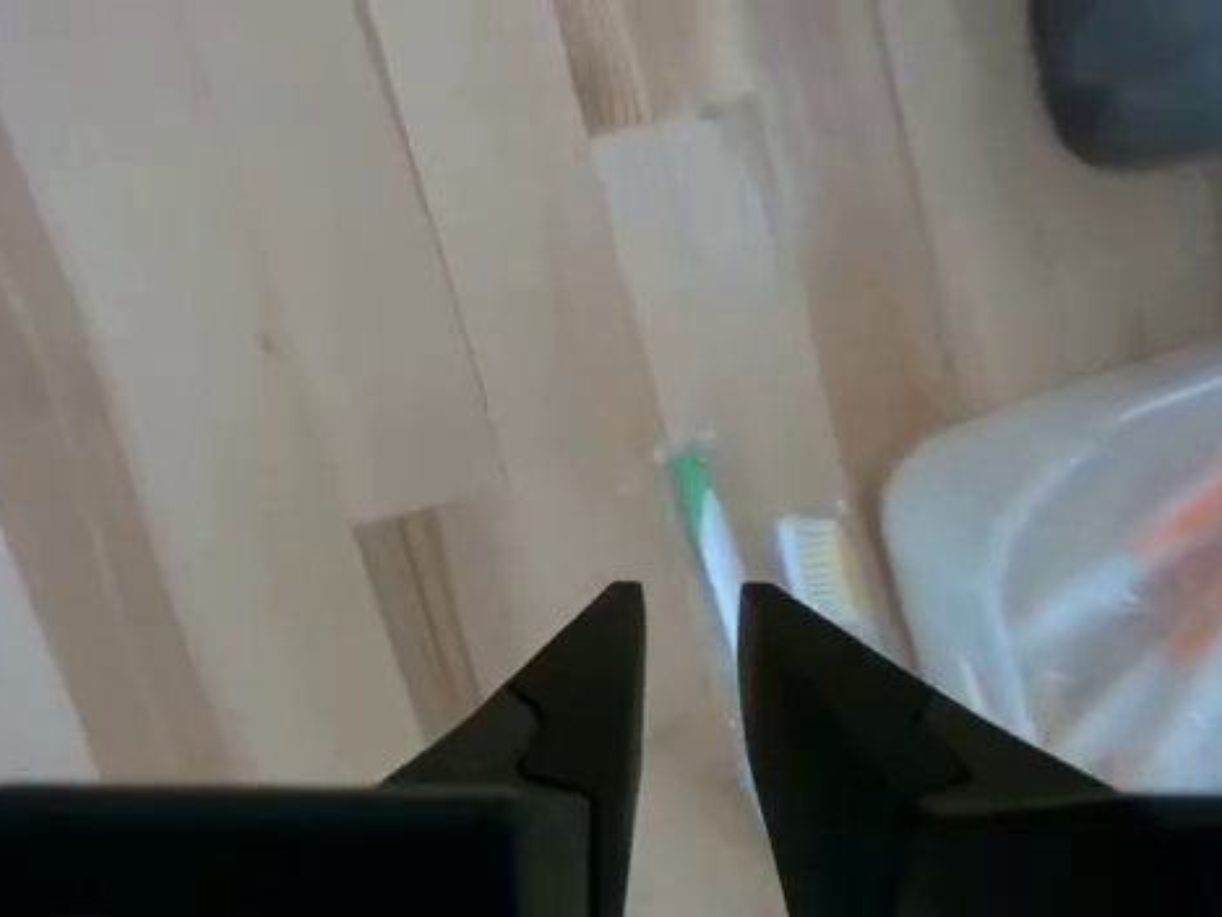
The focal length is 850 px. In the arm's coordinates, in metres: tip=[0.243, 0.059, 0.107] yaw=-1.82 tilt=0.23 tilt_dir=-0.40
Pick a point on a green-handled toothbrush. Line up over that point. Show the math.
Green-handled toothbrush: pixel (696, 509)
Going straight down, the gripper lands at: (637, 485)
Gap right in the image: about 0.016 m
Gap up in the image: about -0.006 m
Image right, in the arm's axes = (cos(yaw), sin(yaw)) = (cos(-1.82), sin(-1.82)) = (-0.247, -0.969)
Image up, in the arm's axes = (-sin(yaw), cos(yaw)) = (0.969, -0.247)
Move = gap right * image right + gap up * image up = 0.016 * (-0.247, -0.969) + (-0.006) * (0.969, -0.247) = (-0.010, -0.014) m
Target = tip + move = (0.243, 0.059) + (-0.010, -0.014) = (0.233, 0.045) m
Length of the move = sqrt((-0.010)^2 + (-0.014)^2) = 0.017 m
Lined up before the move (within 0.02 m)? 0.017 < 0.02, so yes
